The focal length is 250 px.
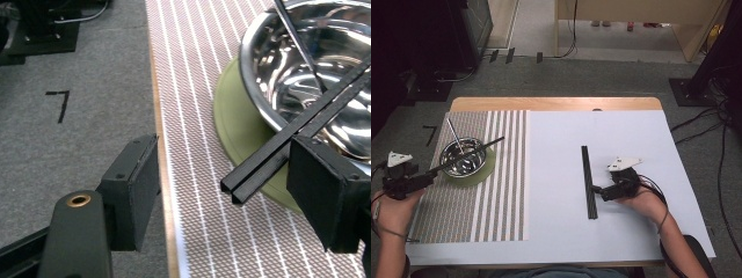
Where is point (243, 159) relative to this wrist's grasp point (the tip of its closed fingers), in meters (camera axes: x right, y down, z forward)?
(0.020, 0.006, 0.046)

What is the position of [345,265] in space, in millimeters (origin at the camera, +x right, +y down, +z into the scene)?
(86, 68, 129)

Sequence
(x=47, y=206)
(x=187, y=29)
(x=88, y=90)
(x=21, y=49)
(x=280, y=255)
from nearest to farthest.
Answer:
(x=280, y=255) < (x=187, y=29) < (x=47, y=206) < (x=88, y=90) < (x=21, y=49)

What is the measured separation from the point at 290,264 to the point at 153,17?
0.764 feet

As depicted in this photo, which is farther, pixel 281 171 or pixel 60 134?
pixel 60 134

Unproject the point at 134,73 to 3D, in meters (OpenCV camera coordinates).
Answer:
(-0.220, -0.281, 1.092)

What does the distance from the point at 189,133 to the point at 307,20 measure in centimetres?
11.4

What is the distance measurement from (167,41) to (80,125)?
841mm

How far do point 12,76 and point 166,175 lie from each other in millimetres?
1237

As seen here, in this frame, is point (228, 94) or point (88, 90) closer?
point (228, 94)

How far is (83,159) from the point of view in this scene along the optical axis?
90.2 cm

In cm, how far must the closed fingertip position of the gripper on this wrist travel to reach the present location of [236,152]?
5.1

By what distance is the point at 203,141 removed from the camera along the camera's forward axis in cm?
17.2

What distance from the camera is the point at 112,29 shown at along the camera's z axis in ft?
4.08

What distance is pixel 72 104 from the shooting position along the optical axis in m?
1.03

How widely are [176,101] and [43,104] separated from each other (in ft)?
3.34

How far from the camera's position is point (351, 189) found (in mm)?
63

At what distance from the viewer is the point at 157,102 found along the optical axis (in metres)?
0.20

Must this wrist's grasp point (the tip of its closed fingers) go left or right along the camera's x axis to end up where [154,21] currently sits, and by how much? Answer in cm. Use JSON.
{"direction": "left", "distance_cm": 4.6}

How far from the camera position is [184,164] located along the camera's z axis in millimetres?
164

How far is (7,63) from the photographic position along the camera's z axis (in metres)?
1.16

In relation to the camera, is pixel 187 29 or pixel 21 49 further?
pixel 21 49

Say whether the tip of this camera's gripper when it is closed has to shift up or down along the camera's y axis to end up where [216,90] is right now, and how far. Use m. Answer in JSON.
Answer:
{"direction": "up", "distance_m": 0.042}

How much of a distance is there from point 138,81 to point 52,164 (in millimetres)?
454

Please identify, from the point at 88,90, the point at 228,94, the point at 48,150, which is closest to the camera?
the point at 228,94

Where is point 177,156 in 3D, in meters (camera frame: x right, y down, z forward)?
(-0.005, 0.011, 0.167)

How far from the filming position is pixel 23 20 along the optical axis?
3.784ft
